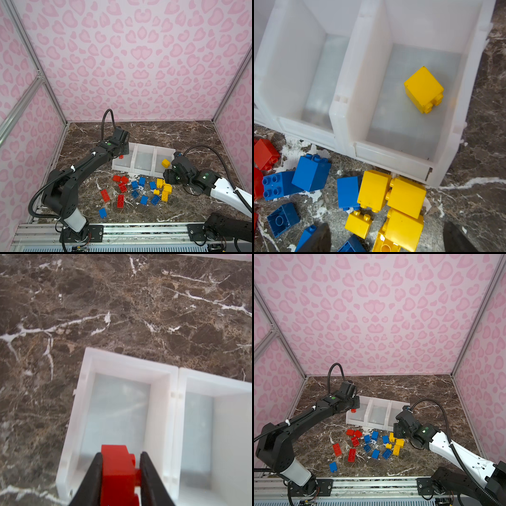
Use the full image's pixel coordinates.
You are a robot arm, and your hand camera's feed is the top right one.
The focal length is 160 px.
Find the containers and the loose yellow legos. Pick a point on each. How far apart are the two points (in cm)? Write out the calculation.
Containers: pixel (364, 72), depth ~ 17.7 cm
Loose yellow legos: pixel (403, 229), depth ~ 18.3 cm
Offset across the image ~ 17.2 cm
Depth offset = 18.3 - 17.7 = 0.6 cm
Total distance = sqrt(offset across the image**2 + depth offset**2) = sqrt(17.2**2 + 0.6**2) = 17.2 cm
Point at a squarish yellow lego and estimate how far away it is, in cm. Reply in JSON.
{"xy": [423, 89], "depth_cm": 19.2}
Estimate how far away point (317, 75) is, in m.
0.266
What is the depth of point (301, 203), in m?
0.252
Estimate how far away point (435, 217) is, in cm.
20.7
